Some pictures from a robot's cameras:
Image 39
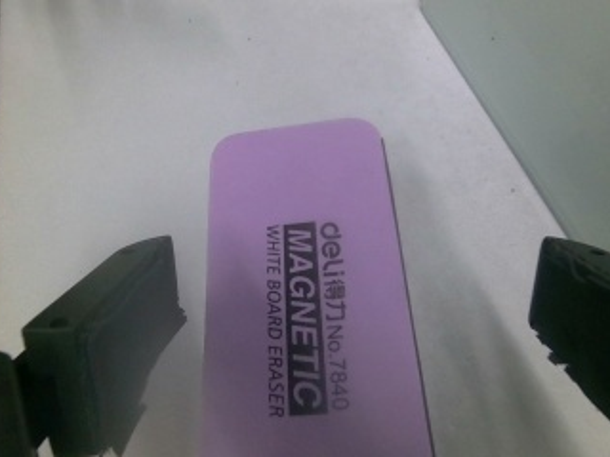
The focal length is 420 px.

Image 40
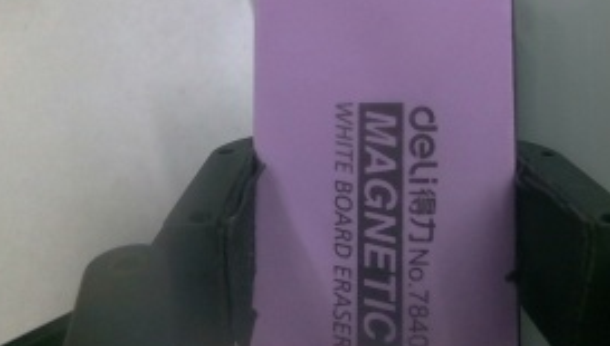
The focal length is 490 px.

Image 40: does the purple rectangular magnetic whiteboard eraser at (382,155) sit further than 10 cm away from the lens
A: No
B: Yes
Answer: A
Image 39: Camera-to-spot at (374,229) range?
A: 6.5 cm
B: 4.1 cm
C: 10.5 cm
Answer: C
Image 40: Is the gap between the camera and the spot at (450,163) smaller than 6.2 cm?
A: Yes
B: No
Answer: B
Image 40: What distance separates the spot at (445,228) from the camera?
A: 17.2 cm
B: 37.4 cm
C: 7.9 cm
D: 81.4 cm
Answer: C
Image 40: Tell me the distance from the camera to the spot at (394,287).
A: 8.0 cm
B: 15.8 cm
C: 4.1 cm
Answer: A
